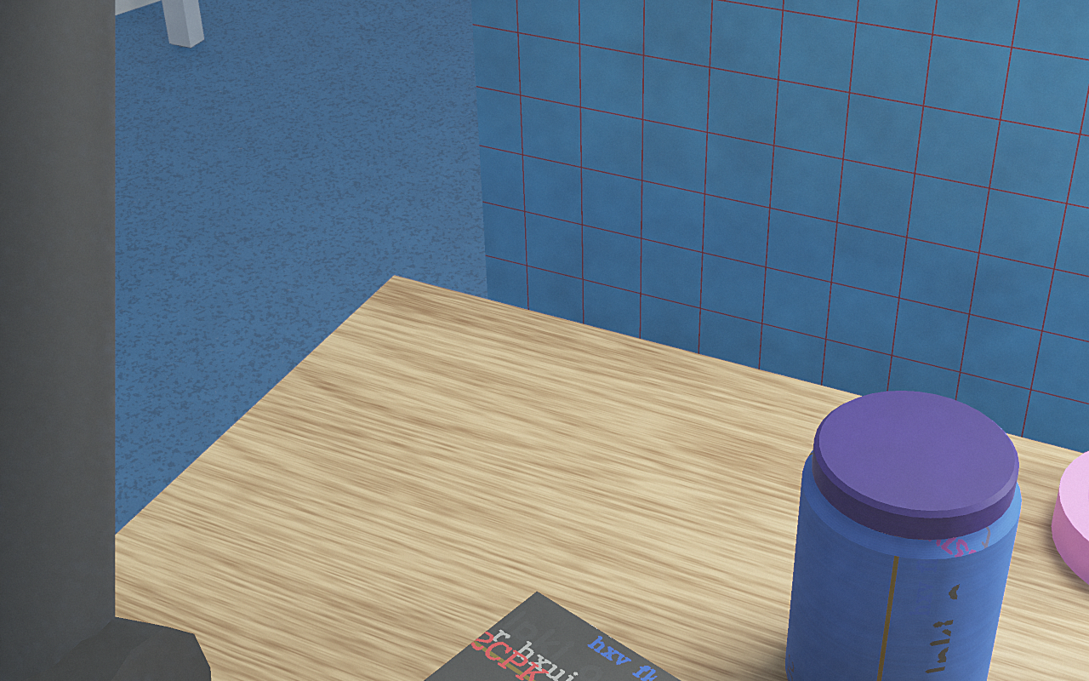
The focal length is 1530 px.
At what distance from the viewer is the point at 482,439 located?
847mm

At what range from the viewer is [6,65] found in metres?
0.40

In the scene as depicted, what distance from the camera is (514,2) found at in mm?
1006

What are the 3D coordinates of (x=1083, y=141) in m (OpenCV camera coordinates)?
(0.309, -0.114, 0.879)

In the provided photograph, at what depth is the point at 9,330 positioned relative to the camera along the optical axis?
16.26 inches

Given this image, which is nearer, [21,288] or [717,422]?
[21,288]

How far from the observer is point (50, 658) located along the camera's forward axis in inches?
17.44

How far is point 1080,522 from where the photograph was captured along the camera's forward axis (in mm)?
743

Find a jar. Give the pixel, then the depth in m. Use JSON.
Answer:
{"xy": [902, 542], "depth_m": 0.596}

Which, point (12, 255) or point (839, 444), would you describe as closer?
point (12, 255)

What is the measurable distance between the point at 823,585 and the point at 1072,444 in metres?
0.43

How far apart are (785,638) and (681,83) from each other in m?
0.40

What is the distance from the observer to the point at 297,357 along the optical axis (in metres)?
2.26

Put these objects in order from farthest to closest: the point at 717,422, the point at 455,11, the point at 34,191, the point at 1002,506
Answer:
the point at 455,11 > the point at 717,422 > the point at 1002,506 > the point at 34,191

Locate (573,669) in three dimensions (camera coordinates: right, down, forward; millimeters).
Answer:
(12, 131, 609)

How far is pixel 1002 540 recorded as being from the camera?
1.983ft

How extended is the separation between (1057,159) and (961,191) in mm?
61

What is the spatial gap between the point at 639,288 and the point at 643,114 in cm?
13.6
